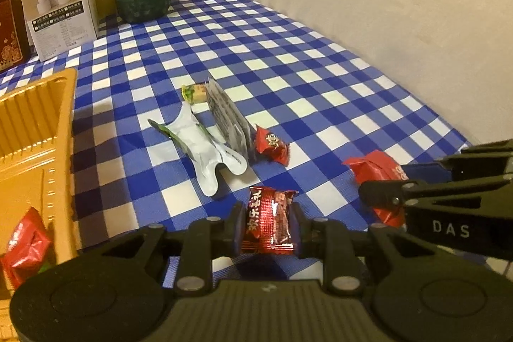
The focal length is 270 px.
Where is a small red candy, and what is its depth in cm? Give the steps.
Location: (270, 144)
Edges: (265, 157), (277, 136)
Size in the image = √((277 − 265)² + (157 − 136)²) = 24 px
Real size ≈ 2.2 cm
Distance = focal length × real size / size in the image = 270 × 2.2 / 24 = 24.8 cm
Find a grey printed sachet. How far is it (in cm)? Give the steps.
Location: (228, 118)
Edges: (220, 129), (240, 113)
Size in the image = √((240 − 220)² + (129 − 113)²) = 26 px
Real size ≈ 2.2 cm
Distance = focal length × real size / size in the image = 270 × 2.2 / 26 = 22.8 cm
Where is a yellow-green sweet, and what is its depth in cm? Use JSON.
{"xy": [194, 93], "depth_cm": 29.1}
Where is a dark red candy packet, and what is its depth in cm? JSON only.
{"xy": [270, 221], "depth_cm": 15.1}
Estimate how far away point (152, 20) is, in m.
0.477
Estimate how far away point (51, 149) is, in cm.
22.1
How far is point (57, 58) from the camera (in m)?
0.366
